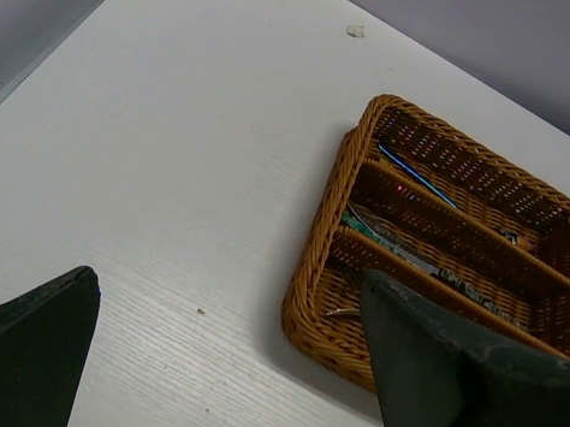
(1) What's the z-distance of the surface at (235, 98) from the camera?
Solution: It's about 0.515m away.
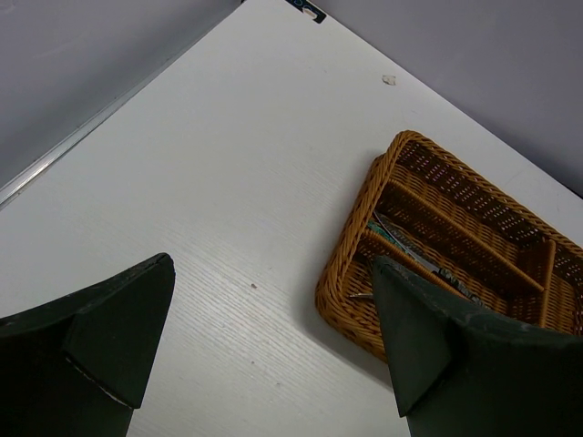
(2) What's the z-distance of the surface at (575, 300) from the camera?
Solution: It's about 0.539m away.
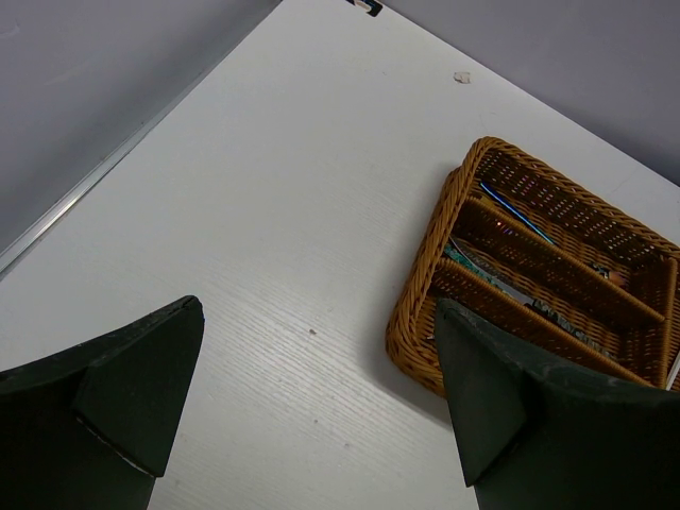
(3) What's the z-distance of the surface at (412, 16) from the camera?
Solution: It's about 0.613m away.
